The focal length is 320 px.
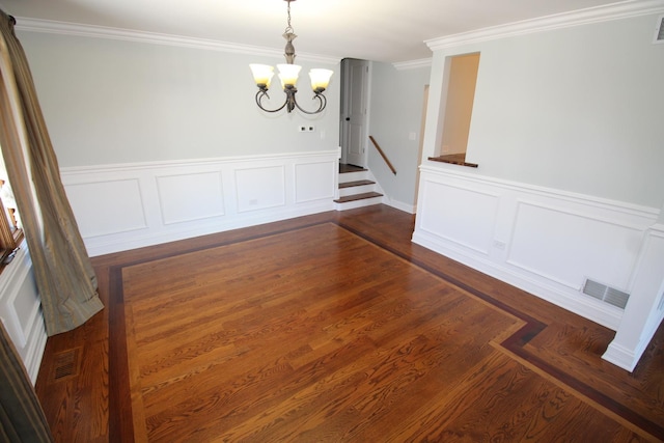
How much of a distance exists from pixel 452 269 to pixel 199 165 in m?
3.51

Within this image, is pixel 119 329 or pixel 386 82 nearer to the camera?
pixel 119 329

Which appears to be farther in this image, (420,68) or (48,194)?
(420,68)

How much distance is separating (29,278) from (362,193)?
4893 millimetres

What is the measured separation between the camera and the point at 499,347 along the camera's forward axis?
8.29ft

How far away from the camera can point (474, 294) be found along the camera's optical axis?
3246mm

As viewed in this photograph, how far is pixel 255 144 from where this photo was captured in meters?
4.72

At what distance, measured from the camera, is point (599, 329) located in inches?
108

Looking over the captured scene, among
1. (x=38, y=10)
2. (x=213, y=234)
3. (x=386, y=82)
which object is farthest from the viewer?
(x=386, y=82)

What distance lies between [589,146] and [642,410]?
195 cm

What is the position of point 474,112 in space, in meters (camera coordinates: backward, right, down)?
(-3.48, 1.55, -1.18)

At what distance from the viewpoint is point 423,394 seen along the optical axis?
2090 mm

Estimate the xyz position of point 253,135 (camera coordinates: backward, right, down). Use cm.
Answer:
(-466, -114, -125)

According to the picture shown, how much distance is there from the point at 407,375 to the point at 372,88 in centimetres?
516

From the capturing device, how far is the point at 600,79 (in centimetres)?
257

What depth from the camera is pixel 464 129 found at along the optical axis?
4.95m

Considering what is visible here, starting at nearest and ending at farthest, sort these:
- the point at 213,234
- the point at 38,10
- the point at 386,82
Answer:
the point at 38,10 < the point at 213,234 < the point at 386,82

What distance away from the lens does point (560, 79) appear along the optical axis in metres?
2.79

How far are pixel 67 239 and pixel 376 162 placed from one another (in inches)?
191

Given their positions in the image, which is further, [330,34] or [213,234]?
[213,234]

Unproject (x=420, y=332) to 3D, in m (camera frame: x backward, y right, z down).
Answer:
(-2.67, 0.74, 0.92)

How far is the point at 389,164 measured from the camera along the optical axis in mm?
5898

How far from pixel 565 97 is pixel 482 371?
2.41 m
